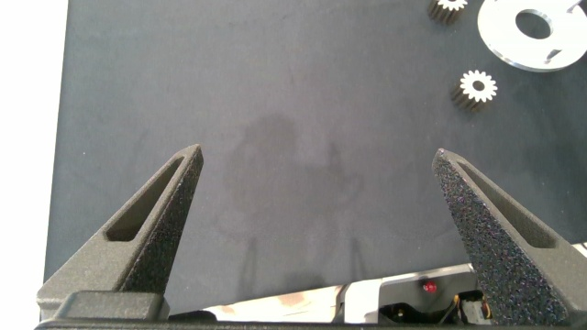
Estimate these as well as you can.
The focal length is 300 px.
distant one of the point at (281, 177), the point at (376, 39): The point at (376, 39).
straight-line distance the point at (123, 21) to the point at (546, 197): 22.3 inches.
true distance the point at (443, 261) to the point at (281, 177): 7.7 inches.
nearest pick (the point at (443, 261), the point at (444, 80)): The point at (443, 261).
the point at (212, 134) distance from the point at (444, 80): 11.6 inches.
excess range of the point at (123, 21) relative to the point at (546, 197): 2.7 inches.
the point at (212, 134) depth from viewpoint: 13.8 inches.
